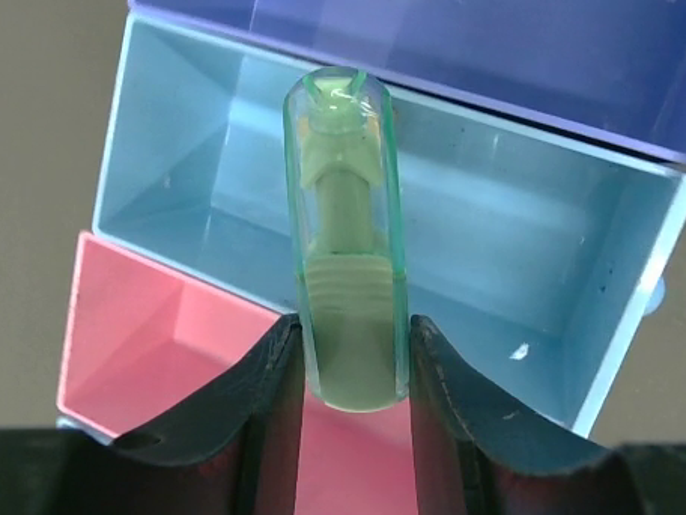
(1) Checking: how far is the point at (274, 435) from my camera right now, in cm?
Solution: 9.2
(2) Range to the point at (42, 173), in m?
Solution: 0.298
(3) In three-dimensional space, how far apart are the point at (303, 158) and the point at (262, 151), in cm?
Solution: 13.6
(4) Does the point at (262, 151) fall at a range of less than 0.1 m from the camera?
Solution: Nope
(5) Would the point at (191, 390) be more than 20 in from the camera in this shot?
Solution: Nope
